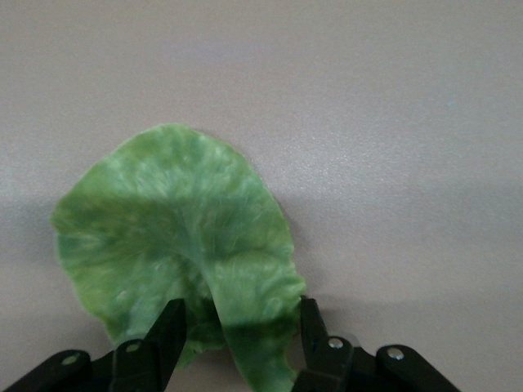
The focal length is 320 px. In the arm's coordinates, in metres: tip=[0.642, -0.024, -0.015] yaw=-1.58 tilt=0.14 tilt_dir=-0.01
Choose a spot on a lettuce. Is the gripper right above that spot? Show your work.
Lettuce: at (172, 229)
Going straight down, the gripper lands at: (242, 312)
Error right in the picture ≈ -0.031 m
Error up in the picture ≈ 0.045 m
Picture right, in the arm's axes = (cos(yaw), sin(yaw)) = (cos(-1.58), sin(-1.58)) = (-0.009, -1.000)
Picture up, in the arm's axes = (-sin(yaw), cos(yaw)) = (1.000, -0.009)
Move = error right · picture right + error up · picture up = -0.031 · (-0.009, -1.000) + 0.045 · (1.000, -0.009) = (0.045, 0.031) m
New position = tip + move = (0.642, -0.024) + (0.045, 0.031) = (0.687, 0.007) m
Distance to move = √(0.045² + 0.031²) = 0.055 m
Lined up (within 0.02 m)? 0.055 ≥ 0.02, so no
